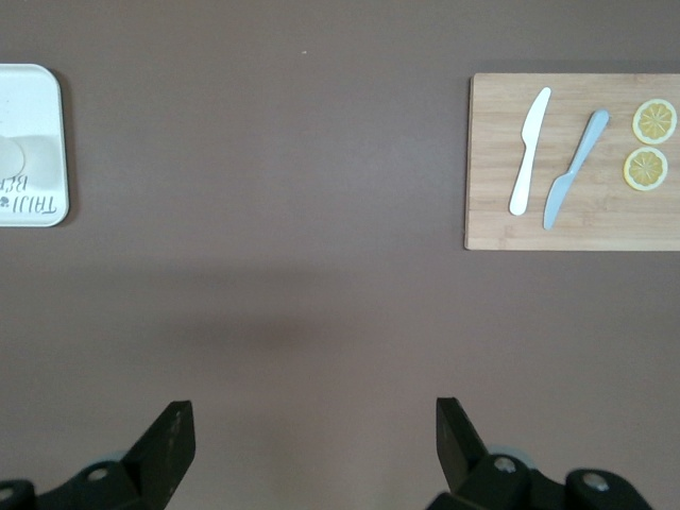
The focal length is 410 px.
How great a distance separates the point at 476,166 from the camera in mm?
561

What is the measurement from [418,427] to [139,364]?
42.7cm

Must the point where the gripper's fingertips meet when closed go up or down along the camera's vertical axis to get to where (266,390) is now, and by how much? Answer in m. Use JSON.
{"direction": "down", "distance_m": 0.140}

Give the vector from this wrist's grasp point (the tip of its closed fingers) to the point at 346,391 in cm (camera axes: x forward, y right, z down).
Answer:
(44.7, 1.7, 14.1)

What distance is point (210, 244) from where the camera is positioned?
589mm

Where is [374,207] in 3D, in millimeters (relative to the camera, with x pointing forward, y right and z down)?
(582, 45, -69)

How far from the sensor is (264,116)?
1.868 feet

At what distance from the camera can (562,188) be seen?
0.562m

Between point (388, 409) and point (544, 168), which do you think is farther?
point (388, 409)

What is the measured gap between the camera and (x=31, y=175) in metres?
0.578

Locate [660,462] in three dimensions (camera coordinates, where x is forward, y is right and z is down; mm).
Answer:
(618, 481, 312)

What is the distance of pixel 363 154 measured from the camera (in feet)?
1.883

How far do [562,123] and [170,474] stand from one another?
1.985ft

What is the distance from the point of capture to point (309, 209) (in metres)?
0.583

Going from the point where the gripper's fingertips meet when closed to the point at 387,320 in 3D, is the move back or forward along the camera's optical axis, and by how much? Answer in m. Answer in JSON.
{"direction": "forward", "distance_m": 0.435}

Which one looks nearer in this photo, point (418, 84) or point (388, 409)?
point (418, 84)

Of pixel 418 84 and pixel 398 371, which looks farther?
pixel 398 371

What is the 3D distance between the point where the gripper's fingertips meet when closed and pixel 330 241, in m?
0.431

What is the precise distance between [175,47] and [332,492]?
68.9cm

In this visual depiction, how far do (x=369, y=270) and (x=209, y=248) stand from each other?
0.231 m

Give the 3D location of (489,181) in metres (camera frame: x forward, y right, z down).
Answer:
(0.563, 0.202, -0.104)

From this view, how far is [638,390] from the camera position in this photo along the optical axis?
0.606m

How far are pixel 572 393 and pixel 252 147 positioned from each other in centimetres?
59.0

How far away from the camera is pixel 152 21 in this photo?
1.826 ft

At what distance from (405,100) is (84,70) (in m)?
0.447
